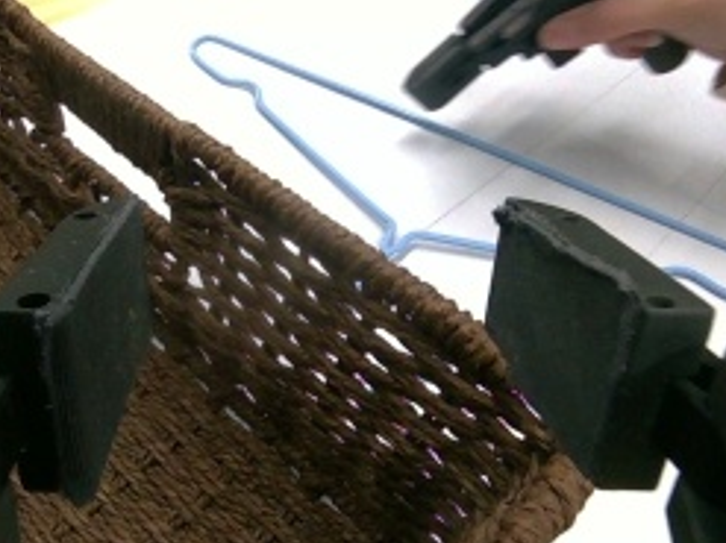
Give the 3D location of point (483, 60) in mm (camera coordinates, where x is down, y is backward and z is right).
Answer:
(-114, -361, 63)

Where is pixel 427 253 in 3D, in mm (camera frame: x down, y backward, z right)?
(-9, -337, 32)

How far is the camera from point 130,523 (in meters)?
0.21

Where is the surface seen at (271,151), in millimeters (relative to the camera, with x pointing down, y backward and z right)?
(-70, -371, -54)

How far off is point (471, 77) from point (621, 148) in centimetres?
12.2

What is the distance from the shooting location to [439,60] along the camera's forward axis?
0.37 metres

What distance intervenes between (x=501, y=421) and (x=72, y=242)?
0.366 ft

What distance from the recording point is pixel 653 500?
26.5 cm

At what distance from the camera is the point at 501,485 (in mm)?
165

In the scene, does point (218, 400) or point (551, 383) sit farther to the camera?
point (218, 400)

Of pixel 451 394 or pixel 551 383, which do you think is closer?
pixel 551 383

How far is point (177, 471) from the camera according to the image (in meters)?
0.23

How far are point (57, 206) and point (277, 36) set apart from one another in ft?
0.77

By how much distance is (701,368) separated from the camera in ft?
0.28

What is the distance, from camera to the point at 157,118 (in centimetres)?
20.0

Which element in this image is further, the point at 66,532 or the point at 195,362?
the point at 195,362

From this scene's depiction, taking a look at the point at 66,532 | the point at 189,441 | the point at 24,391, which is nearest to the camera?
the point at 24,391

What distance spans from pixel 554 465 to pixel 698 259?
278 mm

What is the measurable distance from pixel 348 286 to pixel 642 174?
0.30m

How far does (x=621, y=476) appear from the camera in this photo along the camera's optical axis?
9.0 centimetres

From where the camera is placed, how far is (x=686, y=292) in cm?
8.7

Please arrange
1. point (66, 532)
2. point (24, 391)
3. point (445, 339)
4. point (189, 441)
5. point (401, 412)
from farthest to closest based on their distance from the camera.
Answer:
point (189, 441) → point (66, 532) → point (401, 412) → point (445, 339) → point (24, 391)

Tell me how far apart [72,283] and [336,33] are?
1.418ft
